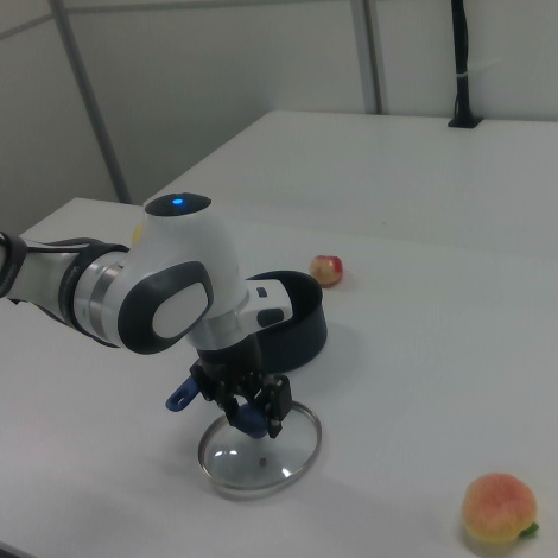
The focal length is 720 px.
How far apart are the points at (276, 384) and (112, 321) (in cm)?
24.2
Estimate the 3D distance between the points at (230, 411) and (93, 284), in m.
0.312
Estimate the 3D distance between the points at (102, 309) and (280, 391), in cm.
25.6
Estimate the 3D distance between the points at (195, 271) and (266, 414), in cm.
25.5
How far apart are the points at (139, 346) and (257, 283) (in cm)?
19.1
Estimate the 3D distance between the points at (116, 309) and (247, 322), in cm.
16.8
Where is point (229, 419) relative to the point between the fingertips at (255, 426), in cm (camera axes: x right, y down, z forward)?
-3.5, -1.0, -0.1
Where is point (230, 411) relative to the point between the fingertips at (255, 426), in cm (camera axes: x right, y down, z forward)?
-3.3, -2.1, -0.3
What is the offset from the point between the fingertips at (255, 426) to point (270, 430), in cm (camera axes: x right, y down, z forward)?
2.3, -0.2, -3.2
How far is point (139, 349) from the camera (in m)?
0.727
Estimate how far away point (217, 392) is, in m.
0.930
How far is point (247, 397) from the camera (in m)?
0.905
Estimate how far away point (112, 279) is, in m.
0.723
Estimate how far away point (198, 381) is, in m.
0.945
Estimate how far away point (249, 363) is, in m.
0.872
